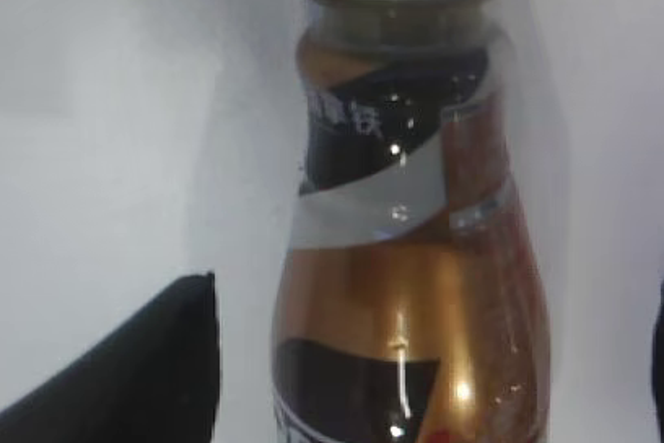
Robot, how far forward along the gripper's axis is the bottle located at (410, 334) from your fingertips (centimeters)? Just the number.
1.2
